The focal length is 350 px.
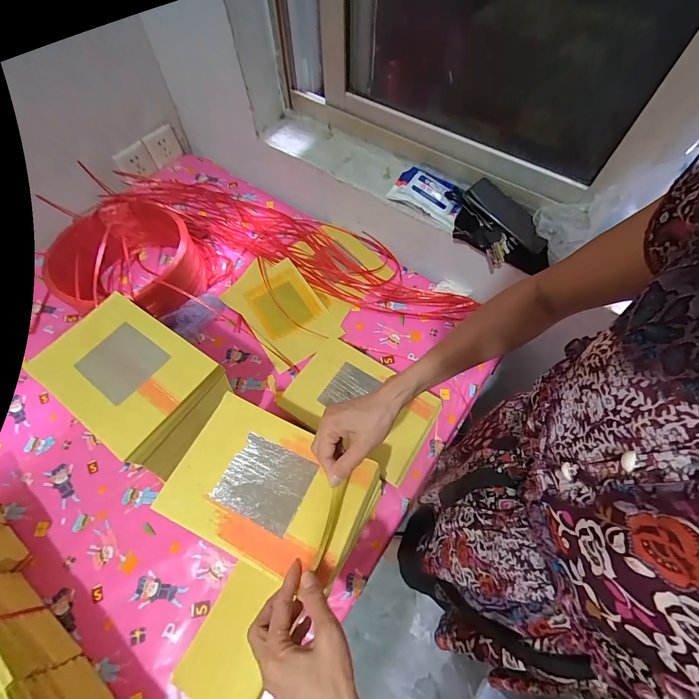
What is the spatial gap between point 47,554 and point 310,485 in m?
0.459

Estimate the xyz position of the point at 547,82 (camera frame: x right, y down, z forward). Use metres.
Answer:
(0.476, -0.643, 0.837)

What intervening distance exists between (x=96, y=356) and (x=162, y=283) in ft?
0.618

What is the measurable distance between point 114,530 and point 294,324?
463 mm

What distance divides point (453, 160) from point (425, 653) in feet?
4.412

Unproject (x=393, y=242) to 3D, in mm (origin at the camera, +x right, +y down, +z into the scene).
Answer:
(98, -238, 772)

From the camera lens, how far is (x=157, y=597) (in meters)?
0.515

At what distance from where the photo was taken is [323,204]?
0.845 meters

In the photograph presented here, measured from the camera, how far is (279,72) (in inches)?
32.68

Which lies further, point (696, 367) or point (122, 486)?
point (122, 486)

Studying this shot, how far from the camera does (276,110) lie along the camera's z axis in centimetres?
83.8

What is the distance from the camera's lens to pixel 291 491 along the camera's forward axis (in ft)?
1.422

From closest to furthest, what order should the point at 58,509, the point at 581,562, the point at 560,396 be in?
the point at 581,562 → the point at 560,396 → the point at 58,509

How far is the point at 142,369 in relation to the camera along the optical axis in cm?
48.5

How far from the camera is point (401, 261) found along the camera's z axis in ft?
2.666

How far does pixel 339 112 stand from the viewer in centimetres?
76.9

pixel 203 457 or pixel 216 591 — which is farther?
pixel 216 591

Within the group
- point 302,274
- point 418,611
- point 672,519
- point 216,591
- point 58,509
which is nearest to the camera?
point 672,519

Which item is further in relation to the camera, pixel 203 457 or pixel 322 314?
pixel 322 314

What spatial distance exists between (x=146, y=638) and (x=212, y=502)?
0.846 feet

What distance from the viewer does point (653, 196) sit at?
1.543 ft

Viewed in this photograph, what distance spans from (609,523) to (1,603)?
70.3 cm

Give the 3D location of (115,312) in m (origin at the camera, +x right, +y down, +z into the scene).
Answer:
(-0.354, -0.056, 0.526)
